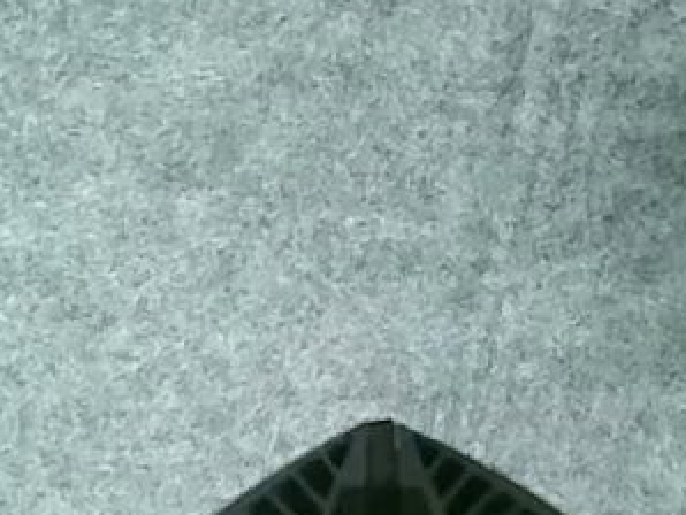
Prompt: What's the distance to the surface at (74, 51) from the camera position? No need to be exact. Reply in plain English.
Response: The range from the camera to the surface at (74, 51) is 0.22 meters.

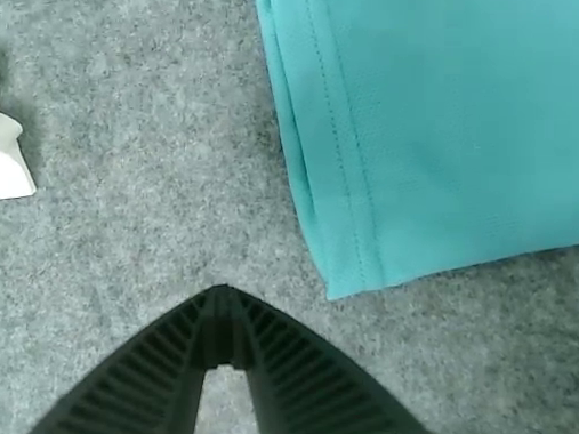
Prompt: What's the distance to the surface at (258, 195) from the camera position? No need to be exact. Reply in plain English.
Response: The range from the camera to the surface at (258, 195) is 0.18 meters.

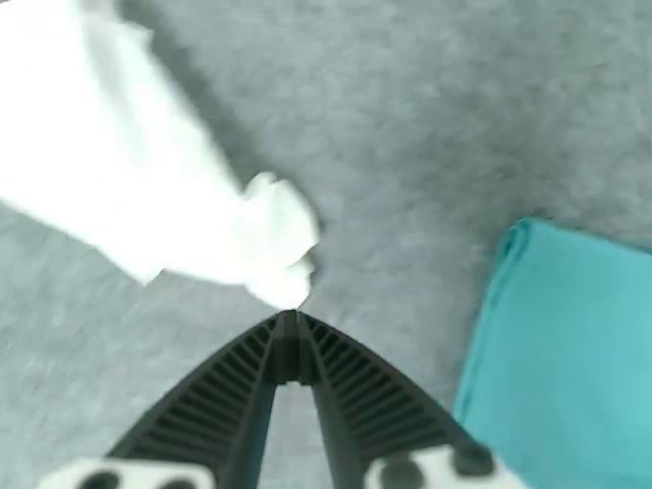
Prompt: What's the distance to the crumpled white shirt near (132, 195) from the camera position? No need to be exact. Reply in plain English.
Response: The range from the camera to the crumpled white shirt near (132, 195) is 0.22 meters.

